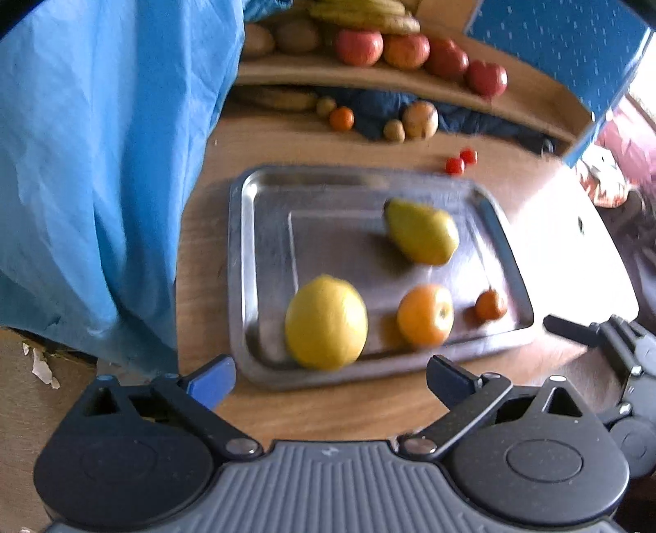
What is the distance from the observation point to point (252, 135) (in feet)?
1.003

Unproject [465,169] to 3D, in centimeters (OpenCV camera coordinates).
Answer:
(17.7, -15.5, 35.4)

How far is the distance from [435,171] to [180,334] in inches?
12.91

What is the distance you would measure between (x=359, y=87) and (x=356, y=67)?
0.030m

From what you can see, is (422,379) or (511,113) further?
(511,113)

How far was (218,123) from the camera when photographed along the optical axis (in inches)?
12.09

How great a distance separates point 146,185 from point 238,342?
0.139 meters

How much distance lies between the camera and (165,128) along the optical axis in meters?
0.170

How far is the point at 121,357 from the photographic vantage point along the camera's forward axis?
0.278 meters

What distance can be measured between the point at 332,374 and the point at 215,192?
0.196 m

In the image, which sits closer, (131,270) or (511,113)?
(131,270)

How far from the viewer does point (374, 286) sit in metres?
0.256

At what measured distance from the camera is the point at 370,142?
13.24 inches

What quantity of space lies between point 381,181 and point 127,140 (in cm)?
24.0

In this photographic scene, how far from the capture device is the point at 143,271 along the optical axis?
229 mm

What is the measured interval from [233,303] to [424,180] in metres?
0.236

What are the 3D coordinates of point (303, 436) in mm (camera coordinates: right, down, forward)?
(-20, 106, 195)

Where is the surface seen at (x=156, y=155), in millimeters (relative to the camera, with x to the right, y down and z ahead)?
(-128, -96, 179)

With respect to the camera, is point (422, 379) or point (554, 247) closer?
point (422, 379)

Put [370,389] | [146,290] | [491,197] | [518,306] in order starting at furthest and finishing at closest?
[491,197] → [518,306] → [146,290] → [370,389]

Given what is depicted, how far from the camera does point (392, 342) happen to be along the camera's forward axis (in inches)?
9.39

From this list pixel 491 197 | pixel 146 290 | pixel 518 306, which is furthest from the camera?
pixel 491 197

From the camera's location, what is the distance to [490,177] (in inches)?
14.25
